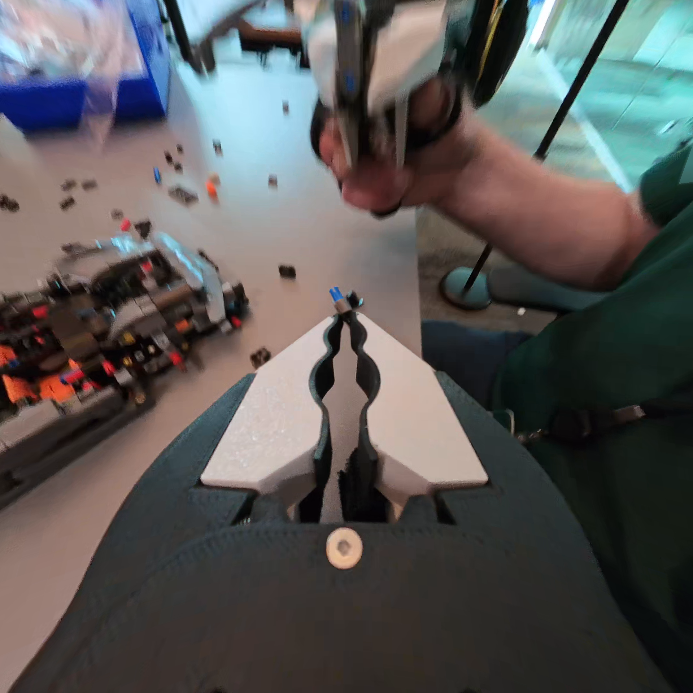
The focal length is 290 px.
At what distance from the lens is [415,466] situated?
0.217 feet

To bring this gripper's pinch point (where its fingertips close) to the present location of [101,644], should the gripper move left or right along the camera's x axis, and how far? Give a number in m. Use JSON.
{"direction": "left", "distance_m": 0.033}

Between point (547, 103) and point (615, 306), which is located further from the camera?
point (547, 103)

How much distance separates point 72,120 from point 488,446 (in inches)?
23.68

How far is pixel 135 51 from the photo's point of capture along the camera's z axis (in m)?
0.357

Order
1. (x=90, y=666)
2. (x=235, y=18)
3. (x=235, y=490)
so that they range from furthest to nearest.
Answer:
(x=235, y=18) > (x=235, y=490) > (x=90, y=666)

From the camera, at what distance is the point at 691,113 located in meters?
2.330

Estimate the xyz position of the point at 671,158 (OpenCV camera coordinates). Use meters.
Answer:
(0.290, -0.168, 0.259)

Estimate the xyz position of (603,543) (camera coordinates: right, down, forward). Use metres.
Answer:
(0.171, 0.131, 0.193)

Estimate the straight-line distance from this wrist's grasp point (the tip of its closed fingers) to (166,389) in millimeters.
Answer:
148

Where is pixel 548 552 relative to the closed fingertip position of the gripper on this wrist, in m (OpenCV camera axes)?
(0.036, 0.052, -0.100)

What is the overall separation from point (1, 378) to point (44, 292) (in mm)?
68

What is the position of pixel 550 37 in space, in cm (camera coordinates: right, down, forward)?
(201.4, -305.6, 287.4)

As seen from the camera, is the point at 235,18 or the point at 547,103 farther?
the point at 547,103

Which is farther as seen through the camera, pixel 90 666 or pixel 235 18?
pixel 235 18

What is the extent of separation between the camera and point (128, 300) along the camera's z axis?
207 millimetres

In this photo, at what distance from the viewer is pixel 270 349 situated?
0.227 meters

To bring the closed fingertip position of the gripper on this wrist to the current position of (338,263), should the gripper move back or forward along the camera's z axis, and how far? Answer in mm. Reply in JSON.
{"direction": "forward", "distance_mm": 124}

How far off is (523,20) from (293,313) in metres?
2.145

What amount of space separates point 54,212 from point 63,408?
270mm

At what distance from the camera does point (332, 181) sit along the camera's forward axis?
13.58 inches

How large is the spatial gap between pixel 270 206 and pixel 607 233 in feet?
1.114

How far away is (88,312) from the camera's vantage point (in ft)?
0.622

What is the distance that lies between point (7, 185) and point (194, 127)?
224 millimetres

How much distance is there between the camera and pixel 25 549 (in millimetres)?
159

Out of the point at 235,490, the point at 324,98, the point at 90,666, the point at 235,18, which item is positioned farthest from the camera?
the point at 235,18

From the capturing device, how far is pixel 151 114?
406 mm
